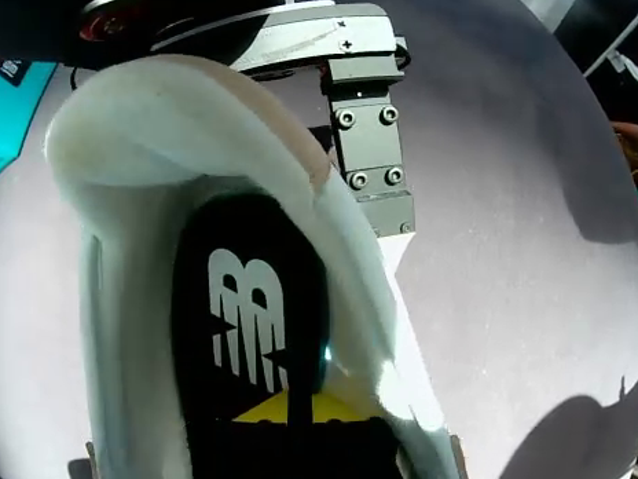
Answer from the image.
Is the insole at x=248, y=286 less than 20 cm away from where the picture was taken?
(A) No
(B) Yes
(B) Yes

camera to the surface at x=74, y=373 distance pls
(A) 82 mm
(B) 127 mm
(B) 127 mm

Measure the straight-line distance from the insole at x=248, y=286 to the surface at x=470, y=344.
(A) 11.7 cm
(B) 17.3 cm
(A) 11.7 cm

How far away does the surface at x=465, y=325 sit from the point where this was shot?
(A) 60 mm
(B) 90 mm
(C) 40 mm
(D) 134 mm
(D) 134 mm

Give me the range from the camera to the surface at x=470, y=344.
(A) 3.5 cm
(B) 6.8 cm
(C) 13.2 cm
(C) 13.2 cm

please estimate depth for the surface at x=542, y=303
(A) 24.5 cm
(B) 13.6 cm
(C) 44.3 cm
(B) 13.6 cm

